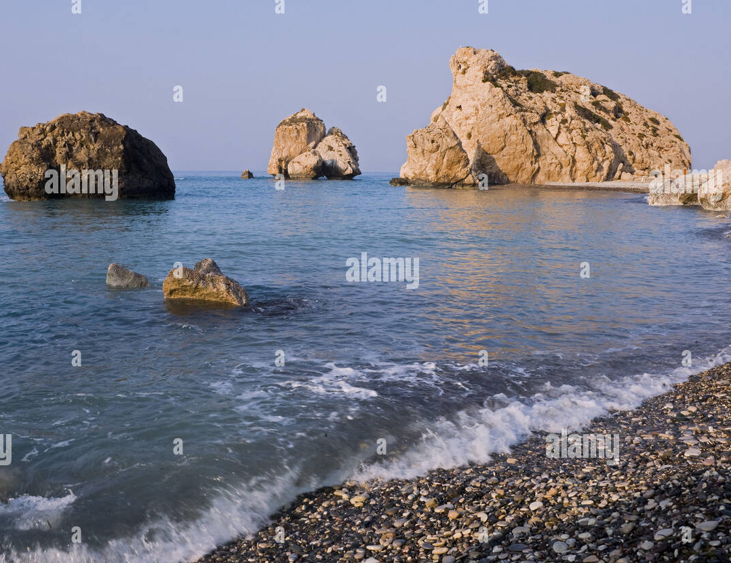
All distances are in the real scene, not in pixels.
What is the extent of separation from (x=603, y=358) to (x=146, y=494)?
1120 centimetres

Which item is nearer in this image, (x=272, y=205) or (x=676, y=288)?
(x=676, y=288)

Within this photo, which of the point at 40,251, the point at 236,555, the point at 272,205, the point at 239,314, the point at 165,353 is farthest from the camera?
the point at 272,205

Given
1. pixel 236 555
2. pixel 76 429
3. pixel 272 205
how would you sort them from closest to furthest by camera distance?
pixel 236 555 < pixel 76 429 < pixel 272 205

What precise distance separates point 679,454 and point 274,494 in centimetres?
637

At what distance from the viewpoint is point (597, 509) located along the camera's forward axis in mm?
7162

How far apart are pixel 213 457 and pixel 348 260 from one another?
69.2ft

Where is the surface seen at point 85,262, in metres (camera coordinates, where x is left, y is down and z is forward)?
(13.43, -0.91, 27.78)

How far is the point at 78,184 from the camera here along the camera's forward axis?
6960 cm

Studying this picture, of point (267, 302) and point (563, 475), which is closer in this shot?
point (563, 475)

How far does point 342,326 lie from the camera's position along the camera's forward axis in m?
17.4

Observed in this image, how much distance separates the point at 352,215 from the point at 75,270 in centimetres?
3494

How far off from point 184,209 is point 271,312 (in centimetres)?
4702

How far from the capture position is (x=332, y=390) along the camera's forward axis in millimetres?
12323

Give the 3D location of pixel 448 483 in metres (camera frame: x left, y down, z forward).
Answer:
(-1.26, 3.08, 8.52)

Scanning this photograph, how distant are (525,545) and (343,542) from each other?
223 cm

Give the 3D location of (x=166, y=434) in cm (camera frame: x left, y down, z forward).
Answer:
(353, 272, 1014)

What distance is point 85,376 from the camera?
42.3ft

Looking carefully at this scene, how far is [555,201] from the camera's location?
6974 centimetres

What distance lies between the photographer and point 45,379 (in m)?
12.7

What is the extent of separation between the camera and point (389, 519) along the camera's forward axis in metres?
7.55

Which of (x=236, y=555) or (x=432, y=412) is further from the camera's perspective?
(x=432, y=412)

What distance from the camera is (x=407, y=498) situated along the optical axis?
8126mm
